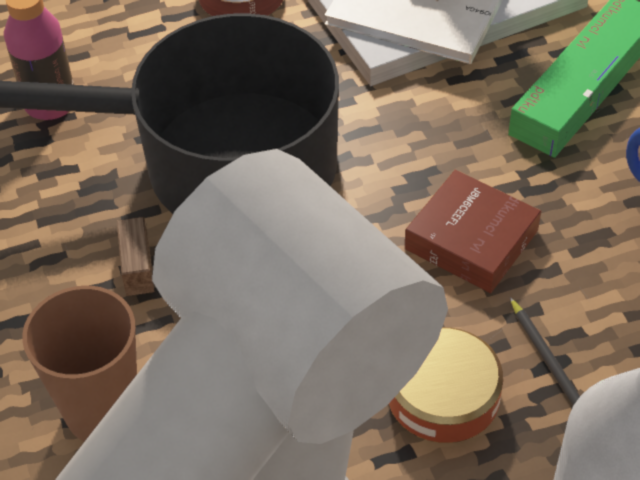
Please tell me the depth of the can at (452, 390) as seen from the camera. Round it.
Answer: Approximately 96 centimetres.
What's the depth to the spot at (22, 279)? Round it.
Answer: Approximately 108 centimetres.
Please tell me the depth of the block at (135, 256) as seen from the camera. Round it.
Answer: Approximately 105 centimetres.
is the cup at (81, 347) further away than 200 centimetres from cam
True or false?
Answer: False.
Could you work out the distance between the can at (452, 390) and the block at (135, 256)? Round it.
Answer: Approximately 28 centimetres.
